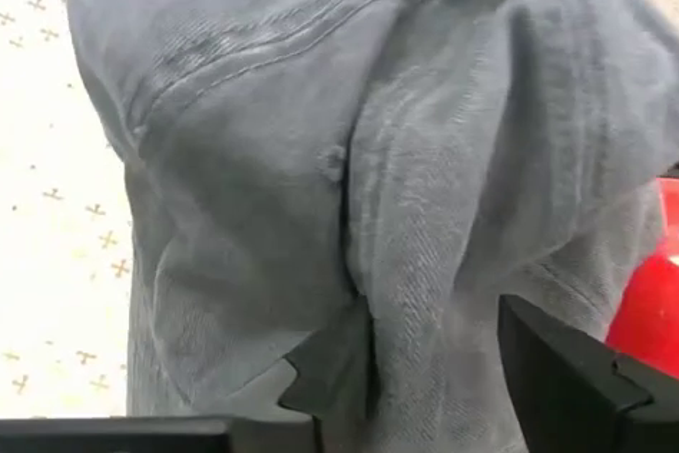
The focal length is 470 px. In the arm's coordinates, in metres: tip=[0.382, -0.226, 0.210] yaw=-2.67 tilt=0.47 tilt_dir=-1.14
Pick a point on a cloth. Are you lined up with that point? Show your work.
Cloth: at (419, 273)
Going straight down, the gripper lands at: (446, 320)
Offset right in the image ≈ -0.007 m
Offset up in the image ≈ 0.010 m
Image right, in the arm's axes = (cos(yaw), sin(yaw)) = (cos(-2.67), sin(-2.67)) = (-0.891, -0.454)
Image up, in the arm's axes = (-sin(yaw), cos(yaw)) = (0.454, -0.891)
Move = offset right × image right + offset up × image up = -0.007 × (-0.891, -0.454) + 0.010 × (0.454, -0.891) = (0.011, -0.006) m
Goal = tip + move = (0.382, -0.226) + (0.011, -0.006) = (0.393, -0.232) m
Length of the move = √(0.011² + (-0.006)²) = 0.013 m
Lined up (within 0.02 m)? 0.013 < 0.02, so yes
